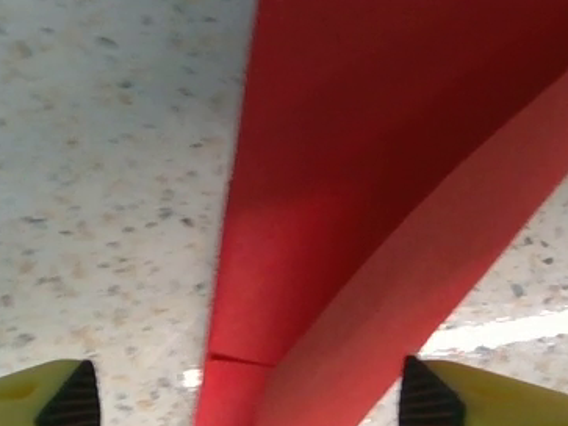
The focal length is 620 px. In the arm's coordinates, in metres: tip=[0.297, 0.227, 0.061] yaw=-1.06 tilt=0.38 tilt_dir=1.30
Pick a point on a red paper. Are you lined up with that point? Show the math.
Red paper: pixel (446, 52)
Spot straight below the gripper: (301, 291)
Error right in the image ≈ 0.027 m
Error up in the image ≈ 0.050 m
Image right, in the arm's axes = (cos(yaw), sin(yaw)) = (cos(-1.06), sin(-1.06)) = (0.489, -0.872)
Image up, in the arm's axes = (-sin(yaw), cos(yaw)) = (0.872, 0.489)
Move = error right × image right + error up × image up = 0.027 × (0.489, -0.872) + 0.050 × (0.872, 0.489) = (0.057, 0.001) m
New position = tip + move = (0.297, 0.227) + (0.057, 0.001) = (0.354, 0.228) m
Length of the move = √(0.057² + 0.001²) = 0.057 m
Lined up (within 0.02 m)? 0.057 ≥ 0.02, so no
